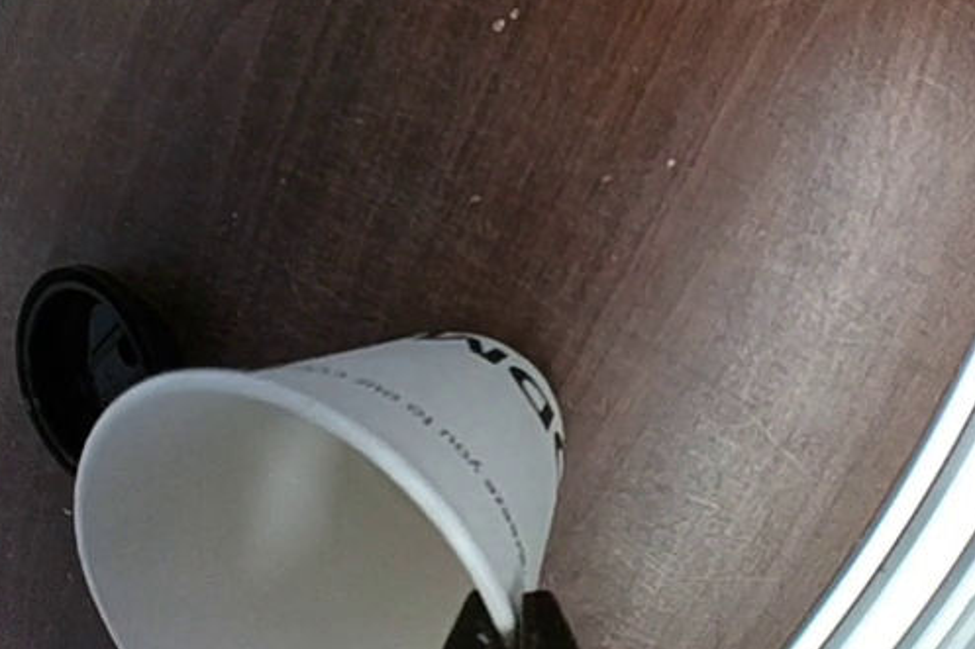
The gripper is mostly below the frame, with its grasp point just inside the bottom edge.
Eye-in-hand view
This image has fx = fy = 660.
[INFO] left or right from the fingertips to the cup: left
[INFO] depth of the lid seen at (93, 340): 9.1 in
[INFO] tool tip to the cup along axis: 1.6 in
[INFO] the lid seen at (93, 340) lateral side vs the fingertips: left
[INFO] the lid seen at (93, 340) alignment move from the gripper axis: left by 6.7 in, down by 1.3 in
